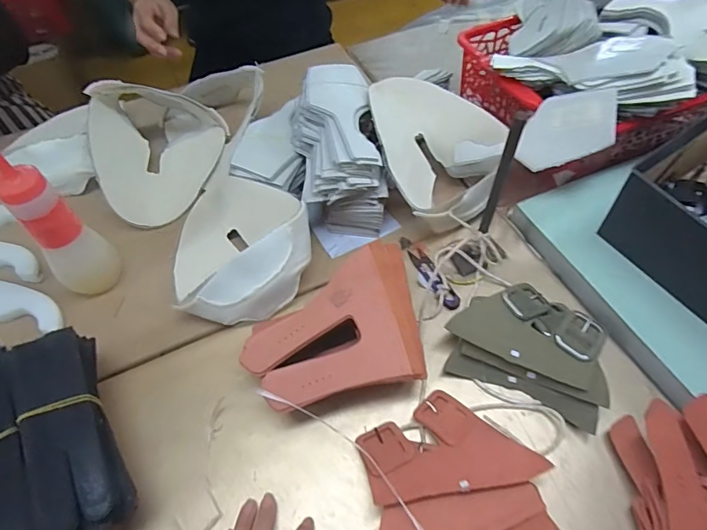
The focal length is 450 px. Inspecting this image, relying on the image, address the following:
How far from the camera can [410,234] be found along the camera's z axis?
23.93 inches

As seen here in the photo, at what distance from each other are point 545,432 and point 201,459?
1.140 feet

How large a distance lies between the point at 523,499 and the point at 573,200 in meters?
0.380

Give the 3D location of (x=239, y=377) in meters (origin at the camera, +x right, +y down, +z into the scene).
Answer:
(-0.126, 0.124, 0.494)

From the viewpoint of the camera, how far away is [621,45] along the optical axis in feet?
1.832

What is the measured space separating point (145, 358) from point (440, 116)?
478 mm

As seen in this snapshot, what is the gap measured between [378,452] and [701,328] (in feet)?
1.217

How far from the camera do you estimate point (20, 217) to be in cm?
45.2

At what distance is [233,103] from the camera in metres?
0.785

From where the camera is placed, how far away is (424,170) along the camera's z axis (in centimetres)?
61.0

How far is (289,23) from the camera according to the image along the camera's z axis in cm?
100.9

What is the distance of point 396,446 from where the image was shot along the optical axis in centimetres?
43.2

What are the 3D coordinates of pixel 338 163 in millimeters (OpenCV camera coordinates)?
(-18, -118, 520)

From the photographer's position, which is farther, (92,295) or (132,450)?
(92,295)

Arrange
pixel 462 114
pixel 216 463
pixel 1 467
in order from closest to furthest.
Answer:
pixel 1 467 → pixel 216 463 → pixel 462 114

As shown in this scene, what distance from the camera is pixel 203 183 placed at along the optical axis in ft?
2.165

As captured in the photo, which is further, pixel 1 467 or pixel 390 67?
pixel 390 67

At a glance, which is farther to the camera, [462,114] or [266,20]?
[266,20]

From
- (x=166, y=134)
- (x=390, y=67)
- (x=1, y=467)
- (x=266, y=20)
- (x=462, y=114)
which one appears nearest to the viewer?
(x=1, y=467)

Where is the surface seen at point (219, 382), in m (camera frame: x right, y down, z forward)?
(-0.148, 0.130, 0.491)

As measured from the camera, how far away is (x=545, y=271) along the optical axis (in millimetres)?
555

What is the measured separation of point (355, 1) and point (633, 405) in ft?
7.853

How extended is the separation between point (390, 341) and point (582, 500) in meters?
0.228
